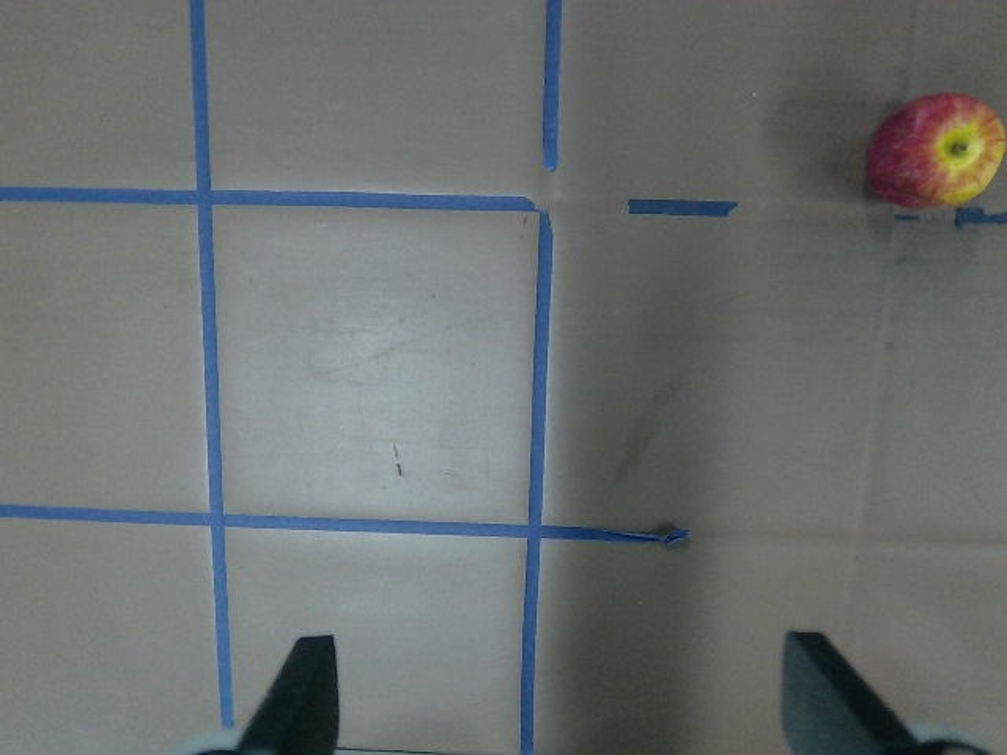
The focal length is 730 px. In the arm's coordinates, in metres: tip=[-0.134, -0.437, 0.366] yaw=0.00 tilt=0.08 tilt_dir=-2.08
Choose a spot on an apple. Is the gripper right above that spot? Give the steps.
Apple: pixel (935, 153)
Spot straight below the gripper: (544, 372)
Error right in the picture ≈ 0.232 m
Error up in the picture ≈ 0.142 m
Picture right, in the arm's axes = (cos(yaw), sin(yaw)) = (cos(0.00), sin(0.00)) = (1.000, 0.000)
Picture up, in the arm's axes = (-sin(yaw), cos(yaw)) = (0.000, 1.000)
Move = error right × picture right + error up × picture up = 0.232 × (1.000, 0.000) + 0.142 × (0.000, 1.000) = (0.232, 0.142) m
New position = tip + move = (-0.134, -0.437) + (0.232, 0.142) = (0.098, -0.295) m
Distance to move = √(0.232² + 0.142²) = 0.272 m
Lined up (within 0.02 m)? 0.272 ≥ 0.02, so no
